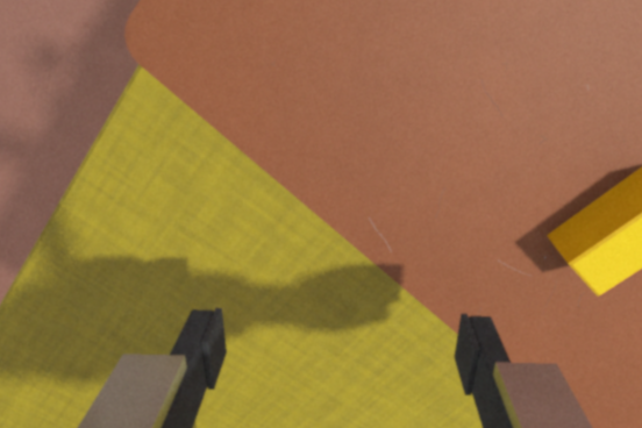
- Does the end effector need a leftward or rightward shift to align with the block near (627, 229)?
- Right.
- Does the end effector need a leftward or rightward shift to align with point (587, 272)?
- Right.
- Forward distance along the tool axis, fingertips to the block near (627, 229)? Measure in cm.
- About 2.1 centimetres.
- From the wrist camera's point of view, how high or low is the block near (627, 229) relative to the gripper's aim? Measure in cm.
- 3.4 centimetres up.
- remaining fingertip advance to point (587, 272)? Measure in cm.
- About 2.1 centimetres.
